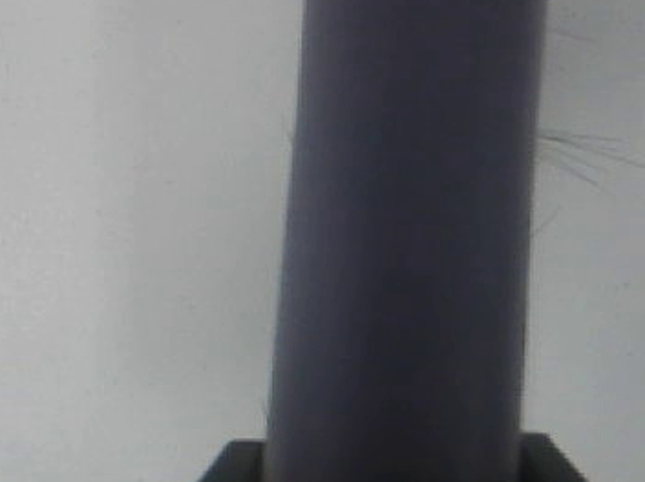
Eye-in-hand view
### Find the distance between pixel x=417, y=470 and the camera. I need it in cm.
9.5

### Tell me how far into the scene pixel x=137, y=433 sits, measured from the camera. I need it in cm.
22.2

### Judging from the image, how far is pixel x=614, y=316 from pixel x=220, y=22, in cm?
12.1

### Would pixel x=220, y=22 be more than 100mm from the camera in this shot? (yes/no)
Yes.

